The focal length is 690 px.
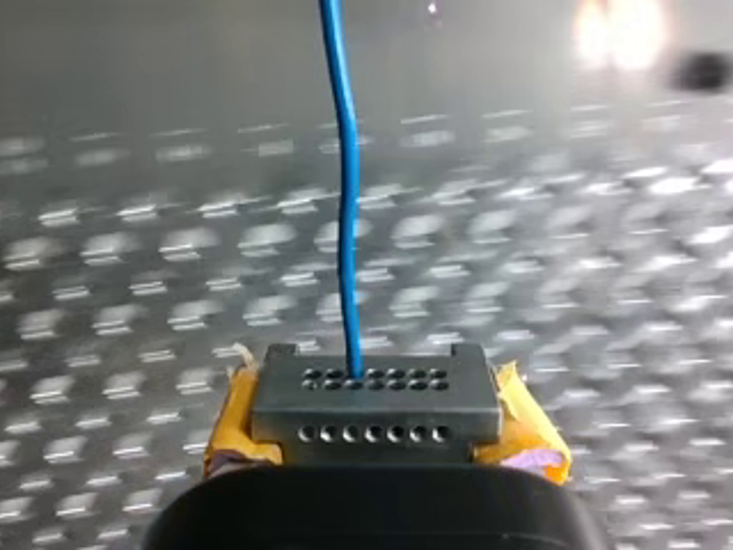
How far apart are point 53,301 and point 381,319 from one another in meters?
0.088

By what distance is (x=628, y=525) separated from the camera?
0.220m

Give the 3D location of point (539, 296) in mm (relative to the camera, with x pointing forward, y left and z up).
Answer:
(189, -47, -6)

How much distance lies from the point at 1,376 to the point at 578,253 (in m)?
0.162

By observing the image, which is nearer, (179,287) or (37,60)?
(37,60)

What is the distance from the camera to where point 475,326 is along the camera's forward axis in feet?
0.629

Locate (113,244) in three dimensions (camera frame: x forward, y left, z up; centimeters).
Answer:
(17.9, 6.6, 0.8)

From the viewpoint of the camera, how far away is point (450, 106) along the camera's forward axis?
0.556ft

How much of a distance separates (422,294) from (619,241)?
0.177 feet

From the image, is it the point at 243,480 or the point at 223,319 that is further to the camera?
the point at 223,319

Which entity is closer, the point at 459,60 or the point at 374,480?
the point at 374,480

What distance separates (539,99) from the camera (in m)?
0.170

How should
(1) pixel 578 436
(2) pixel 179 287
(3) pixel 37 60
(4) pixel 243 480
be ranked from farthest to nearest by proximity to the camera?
(1) pixel 578 436 → (2) pixel 179 287 → (3) pixel 37 60 → (4) pixel 243 480

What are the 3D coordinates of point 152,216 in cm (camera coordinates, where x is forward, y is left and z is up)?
(17.7, 5.5, 1.5)

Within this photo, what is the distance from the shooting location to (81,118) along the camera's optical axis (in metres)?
0.167

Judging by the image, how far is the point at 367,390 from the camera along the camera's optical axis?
11.6cm

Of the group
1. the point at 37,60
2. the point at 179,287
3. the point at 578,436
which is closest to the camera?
the point at 37,60

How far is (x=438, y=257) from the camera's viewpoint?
184 millimetres

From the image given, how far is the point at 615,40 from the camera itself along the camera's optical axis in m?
0.165

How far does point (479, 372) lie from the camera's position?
0.397 ft

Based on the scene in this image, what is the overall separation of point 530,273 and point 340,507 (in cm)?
12.5

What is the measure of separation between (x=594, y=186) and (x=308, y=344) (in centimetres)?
8.7
